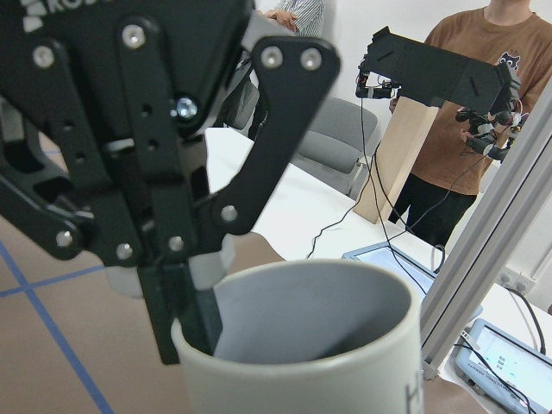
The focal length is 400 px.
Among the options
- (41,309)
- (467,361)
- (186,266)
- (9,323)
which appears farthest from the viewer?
(467,361)

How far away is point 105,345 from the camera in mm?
477

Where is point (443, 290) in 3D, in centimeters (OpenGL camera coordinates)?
(22.7, -11.5, -54.3)

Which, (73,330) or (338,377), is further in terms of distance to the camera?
(73,330)

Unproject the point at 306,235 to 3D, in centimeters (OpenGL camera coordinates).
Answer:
(8.1, -8.3, -109.2)

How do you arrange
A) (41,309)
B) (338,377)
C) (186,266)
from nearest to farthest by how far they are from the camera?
(338,377) < (186,266) < (41,309)

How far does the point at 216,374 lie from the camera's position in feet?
0.385

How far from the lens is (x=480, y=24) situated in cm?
144.2

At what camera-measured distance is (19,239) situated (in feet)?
1.961

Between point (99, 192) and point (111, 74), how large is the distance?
38 millimetres

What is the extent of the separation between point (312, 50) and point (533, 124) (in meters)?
0.437

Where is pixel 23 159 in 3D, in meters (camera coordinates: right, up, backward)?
(-0.093, 0.017, -0.147)

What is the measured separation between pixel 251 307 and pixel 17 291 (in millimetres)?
460

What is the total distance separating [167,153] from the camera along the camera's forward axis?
124mm

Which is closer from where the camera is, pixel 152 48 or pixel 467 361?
pixel 152 48

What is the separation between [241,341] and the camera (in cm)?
18.3

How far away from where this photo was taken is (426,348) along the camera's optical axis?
0.575 m

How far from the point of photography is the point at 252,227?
135 millimetres

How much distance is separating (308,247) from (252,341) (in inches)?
33.74

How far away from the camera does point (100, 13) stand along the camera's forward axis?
11.6 cm

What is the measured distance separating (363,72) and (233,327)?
4.044ft

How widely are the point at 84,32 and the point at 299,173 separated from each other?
1.414 meters
